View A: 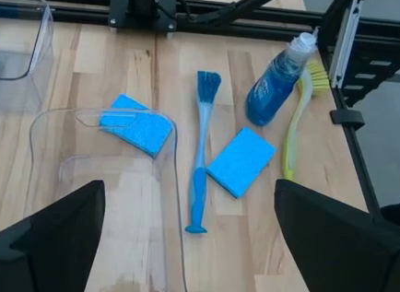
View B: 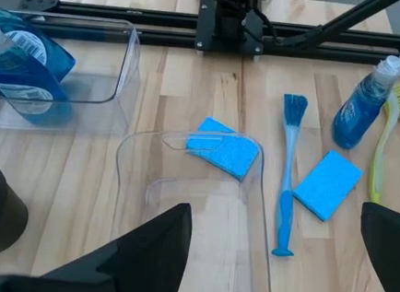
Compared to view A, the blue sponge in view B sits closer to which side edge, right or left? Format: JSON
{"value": "right"}
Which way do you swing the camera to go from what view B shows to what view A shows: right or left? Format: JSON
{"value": "right"}
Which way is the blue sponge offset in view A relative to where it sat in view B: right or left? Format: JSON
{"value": "left"}
